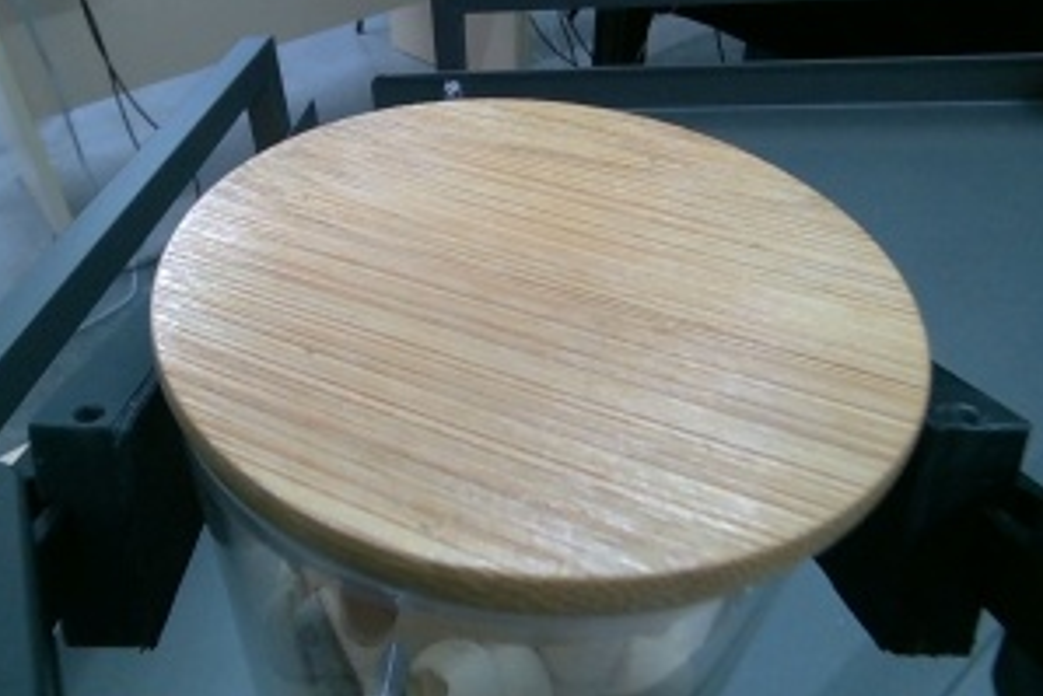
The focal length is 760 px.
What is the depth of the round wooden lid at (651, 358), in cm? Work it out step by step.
True span ≈ 6.7 cm
Edges: (159, 358), (929, 358)
Span in pixels = 929 - 159 = 770 px
Depth = focal length · true span / span in pixels = 760 · 6.7 / 770 = 6.6 cm
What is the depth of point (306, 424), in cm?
6.0
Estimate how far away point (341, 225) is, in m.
0.080
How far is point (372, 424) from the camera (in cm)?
6.0
